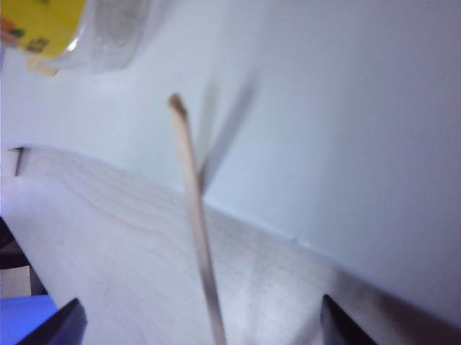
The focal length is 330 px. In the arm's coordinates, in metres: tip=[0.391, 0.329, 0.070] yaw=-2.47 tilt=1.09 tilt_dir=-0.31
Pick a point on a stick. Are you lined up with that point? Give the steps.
Stick: at (178, 113)
Spot straight below the gripper: (298, 292)
Error right in the image: about 0.003 m
Error up in the image: about 0.054 m
Image right, in the arm's axes = (cos(yaw), sin(yaw)) = (cos(-2.47), sin(-2.47)) = (-0.783, -0.622)
Image up, in the arm's axes = (-sin(yaw), cos(yaw)) = (0.622, -0.783)
Move = error right * image right + error up * image up = 0.003 * (-0.783, -0.622) + 0.054 * (0.622, -0.783) = (0.031, -0.044) m
Target = tip + move = (0.391, 0.329) + (0.031, -0.044) = (0.422, 0.285) m
Length of the move = sqrt(0.031^2 + (-0.044)^2) = 0.054 m
Lined up (within 0.02 m)? 0.054 >= 0.02, so no
